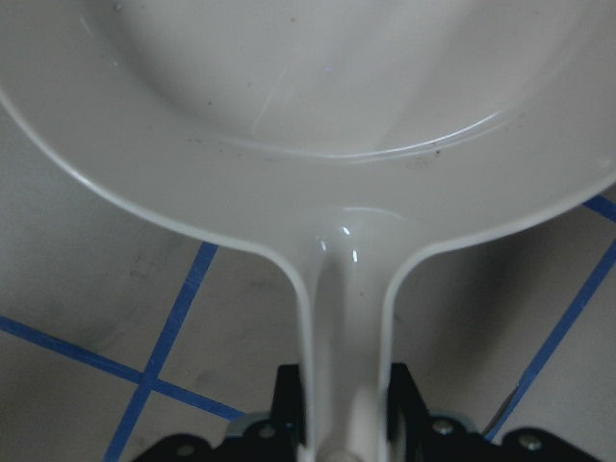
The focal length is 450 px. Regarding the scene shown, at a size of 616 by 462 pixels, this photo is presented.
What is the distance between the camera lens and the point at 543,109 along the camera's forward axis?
0.15 meters

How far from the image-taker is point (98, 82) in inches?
5.87

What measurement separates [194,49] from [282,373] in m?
0.12

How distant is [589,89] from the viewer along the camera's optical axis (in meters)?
0.14

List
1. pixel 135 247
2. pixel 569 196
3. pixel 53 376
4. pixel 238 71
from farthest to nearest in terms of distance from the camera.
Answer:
pixel 53 376, pixel 135 247, pixel 238 71, pixel 569 196

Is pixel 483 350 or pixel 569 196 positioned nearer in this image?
pixel 569 196

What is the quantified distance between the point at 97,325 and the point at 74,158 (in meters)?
0.19

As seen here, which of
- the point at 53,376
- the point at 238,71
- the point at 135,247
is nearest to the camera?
the point at 238,71

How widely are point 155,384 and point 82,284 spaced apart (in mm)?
82

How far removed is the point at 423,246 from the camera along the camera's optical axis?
132mm

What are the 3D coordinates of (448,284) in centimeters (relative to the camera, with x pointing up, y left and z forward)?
(-3.3, -9.0, 28.9)

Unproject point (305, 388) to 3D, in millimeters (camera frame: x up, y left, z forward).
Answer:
(-47, 1, 135)

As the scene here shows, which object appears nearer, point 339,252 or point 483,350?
point 339,252

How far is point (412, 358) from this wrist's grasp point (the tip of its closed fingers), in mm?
155

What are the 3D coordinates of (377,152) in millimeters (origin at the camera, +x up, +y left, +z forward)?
(31, -26, 172)

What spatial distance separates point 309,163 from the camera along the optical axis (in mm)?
172

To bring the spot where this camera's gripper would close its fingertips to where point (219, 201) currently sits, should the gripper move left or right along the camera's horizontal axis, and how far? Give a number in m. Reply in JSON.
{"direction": "left", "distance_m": 0.040}

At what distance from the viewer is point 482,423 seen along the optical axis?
318 mm

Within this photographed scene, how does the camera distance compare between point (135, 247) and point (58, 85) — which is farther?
point (135, 247)

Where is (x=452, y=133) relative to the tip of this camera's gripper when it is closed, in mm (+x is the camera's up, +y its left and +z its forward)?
(95, -41, 6)

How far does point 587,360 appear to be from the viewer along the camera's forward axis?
30.8 cm

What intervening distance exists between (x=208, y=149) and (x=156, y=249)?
13.2 centimetres

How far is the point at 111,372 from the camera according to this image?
0.967ft

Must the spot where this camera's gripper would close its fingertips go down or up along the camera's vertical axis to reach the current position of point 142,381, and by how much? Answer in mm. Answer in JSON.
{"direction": "down", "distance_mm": 42}

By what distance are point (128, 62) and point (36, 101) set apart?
43mm

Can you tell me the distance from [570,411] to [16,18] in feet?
1.25

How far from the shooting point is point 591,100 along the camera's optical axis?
0.14m
